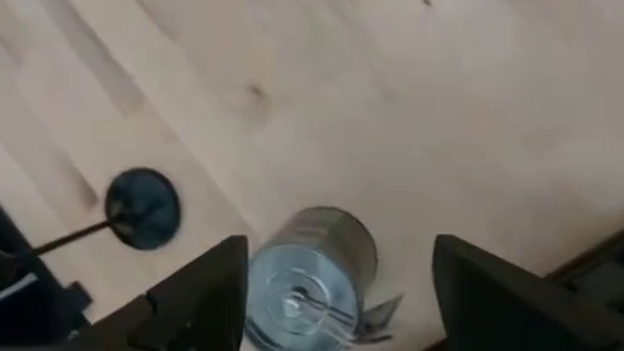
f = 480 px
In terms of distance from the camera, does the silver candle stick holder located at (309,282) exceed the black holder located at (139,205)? Nope.
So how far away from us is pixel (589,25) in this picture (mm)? 303 millimeters.
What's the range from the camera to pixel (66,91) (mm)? 399 millimeters.
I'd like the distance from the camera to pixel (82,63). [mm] 391 millimeters.
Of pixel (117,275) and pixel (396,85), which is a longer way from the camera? Pixel (117,275).
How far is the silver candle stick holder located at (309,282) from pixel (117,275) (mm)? 227 millimeters.
